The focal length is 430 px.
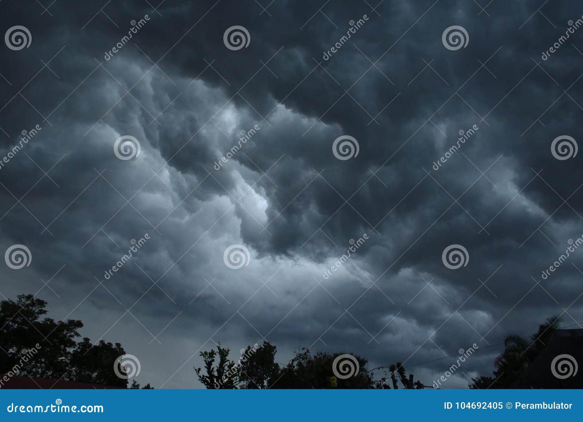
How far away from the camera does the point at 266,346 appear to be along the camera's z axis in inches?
1217

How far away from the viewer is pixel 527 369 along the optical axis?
89.2 ft

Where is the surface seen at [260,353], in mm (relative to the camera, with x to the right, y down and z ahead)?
(-2145, 9952, 30281)

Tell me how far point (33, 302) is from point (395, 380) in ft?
92.6

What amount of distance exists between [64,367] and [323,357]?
72.0 feet

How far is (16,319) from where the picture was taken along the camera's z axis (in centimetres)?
3331

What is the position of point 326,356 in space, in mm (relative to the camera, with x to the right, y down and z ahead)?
(2236, 9317, 27922)

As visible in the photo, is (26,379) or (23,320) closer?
(26,379)

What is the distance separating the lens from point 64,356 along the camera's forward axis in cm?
3544

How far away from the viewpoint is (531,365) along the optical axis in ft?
87.5

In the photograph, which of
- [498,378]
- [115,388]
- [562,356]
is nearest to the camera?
[115,388]

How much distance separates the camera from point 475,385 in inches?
1426

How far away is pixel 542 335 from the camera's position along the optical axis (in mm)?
34094

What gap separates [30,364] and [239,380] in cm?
2088

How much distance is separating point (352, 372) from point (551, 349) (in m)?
11.6

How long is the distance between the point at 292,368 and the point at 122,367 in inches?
686

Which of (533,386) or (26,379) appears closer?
(26,379)

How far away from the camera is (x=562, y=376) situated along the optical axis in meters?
23.2

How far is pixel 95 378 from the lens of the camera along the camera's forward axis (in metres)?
37.2

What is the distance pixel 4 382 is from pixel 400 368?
27.8 meters

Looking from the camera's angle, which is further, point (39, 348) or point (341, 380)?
point (39, 348)

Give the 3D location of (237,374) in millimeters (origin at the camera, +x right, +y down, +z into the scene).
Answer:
(-2591, 7887, 20953)

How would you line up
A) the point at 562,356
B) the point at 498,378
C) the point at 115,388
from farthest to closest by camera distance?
the point at 498,378 > the point at 562,356 > the point at 115,388
